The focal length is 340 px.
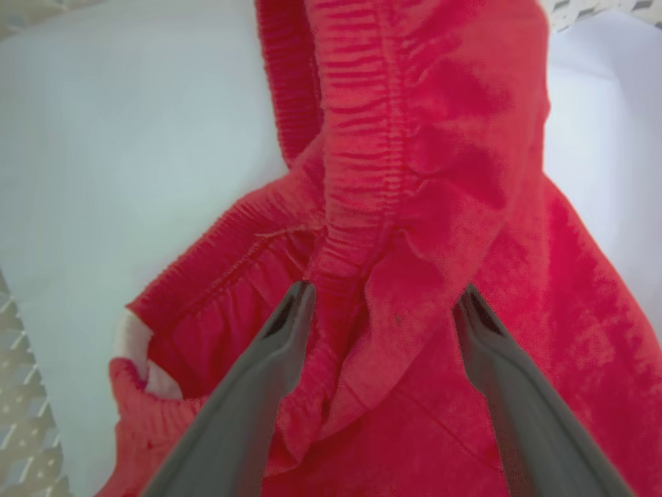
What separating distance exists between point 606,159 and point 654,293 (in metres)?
0.068

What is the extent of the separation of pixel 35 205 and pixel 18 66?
1.67 inches

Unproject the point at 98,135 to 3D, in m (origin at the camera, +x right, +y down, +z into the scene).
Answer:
(-0.078, -0.038, 0.123)

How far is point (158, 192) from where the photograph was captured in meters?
0.132

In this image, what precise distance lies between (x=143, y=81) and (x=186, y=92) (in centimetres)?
1.3

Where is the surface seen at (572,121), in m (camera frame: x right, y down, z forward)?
(0.113, -0.060, 0.145)

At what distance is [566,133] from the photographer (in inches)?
5.73

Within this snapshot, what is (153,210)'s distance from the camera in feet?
0.435

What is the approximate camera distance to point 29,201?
118 mm

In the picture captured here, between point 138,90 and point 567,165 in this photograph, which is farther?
point 567,165

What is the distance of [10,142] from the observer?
114 millimetres

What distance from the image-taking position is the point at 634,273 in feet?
0.461

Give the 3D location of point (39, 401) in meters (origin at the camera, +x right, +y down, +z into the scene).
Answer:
(-0.100, 0.053, 0.122)

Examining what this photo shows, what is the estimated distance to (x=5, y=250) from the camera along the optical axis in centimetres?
11.8

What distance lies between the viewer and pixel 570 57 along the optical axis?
14.4cm

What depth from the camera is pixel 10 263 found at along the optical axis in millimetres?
119

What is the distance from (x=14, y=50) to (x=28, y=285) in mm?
73

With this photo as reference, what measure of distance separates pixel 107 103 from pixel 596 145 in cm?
19.9

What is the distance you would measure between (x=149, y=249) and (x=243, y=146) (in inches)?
2.07

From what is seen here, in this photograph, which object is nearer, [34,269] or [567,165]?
[34,269]
